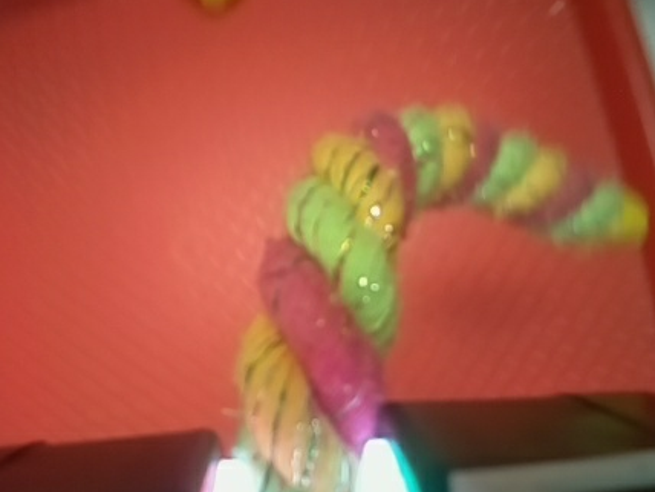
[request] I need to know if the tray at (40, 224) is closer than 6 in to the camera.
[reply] No.
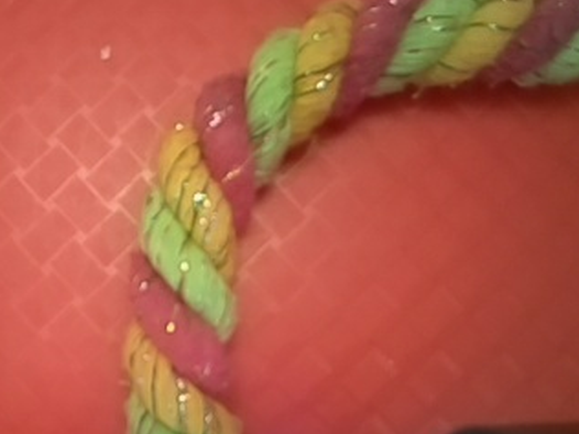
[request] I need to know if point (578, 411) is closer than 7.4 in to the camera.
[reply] Yes.
